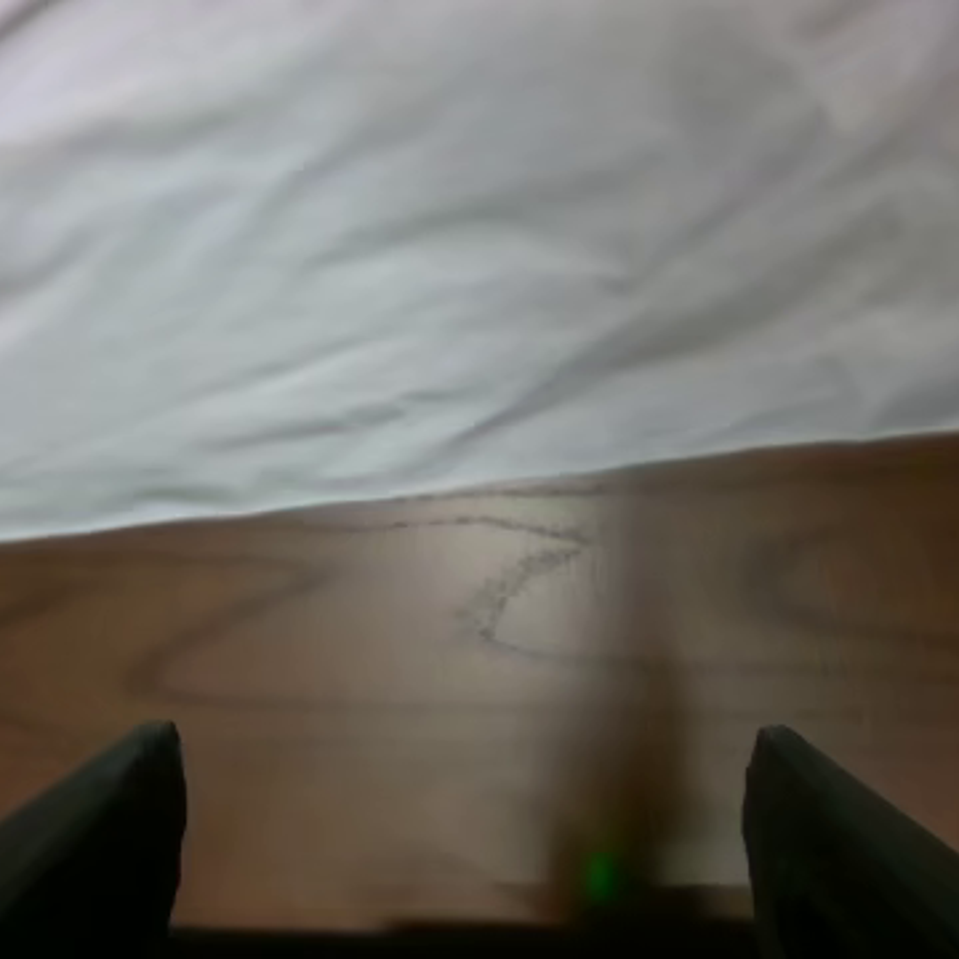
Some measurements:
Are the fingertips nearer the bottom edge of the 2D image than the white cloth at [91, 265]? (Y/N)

Y

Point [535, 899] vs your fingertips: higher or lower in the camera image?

lower

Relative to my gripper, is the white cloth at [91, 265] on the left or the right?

left

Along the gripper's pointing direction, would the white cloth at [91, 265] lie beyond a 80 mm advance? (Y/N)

Y

